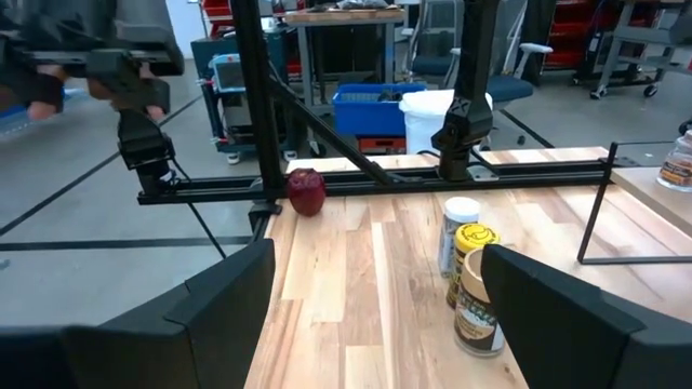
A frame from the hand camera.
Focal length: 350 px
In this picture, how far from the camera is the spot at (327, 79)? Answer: 3.32 m
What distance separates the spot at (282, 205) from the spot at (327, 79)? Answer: 2.87 m
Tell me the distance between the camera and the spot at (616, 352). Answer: 0.06 m
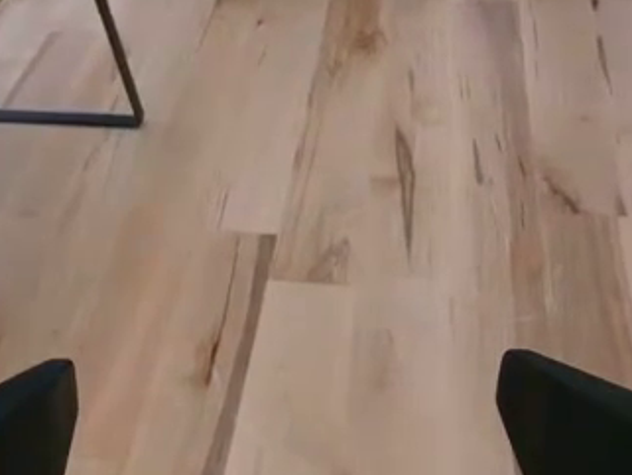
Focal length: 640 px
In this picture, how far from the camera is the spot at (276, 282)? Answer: 0.33 m
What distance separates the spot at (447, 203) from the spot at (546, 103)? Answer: 0.11 m
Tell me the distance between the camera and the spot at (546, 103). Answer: 0.42 m
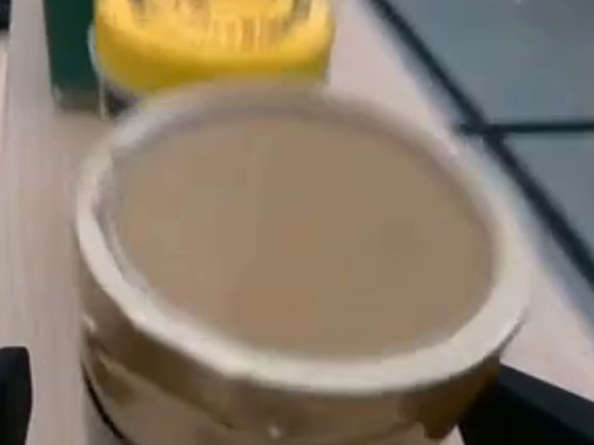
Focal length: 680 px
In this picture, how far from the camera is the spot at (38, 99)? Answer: 0.29 m
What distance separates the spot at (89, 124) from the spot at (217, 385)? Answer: 0.23 m
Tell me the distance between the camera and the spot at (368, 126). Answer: 0.10 m
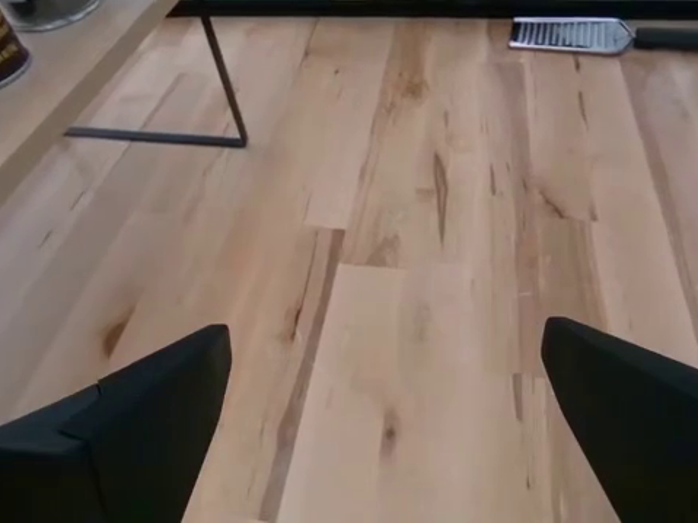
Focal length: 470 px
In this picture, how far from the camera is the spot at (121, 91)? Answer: 0.50 m
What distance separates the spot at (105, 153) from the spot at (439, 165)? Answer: 0.30 m
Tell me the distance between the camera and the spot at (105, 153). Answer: 0.43 m
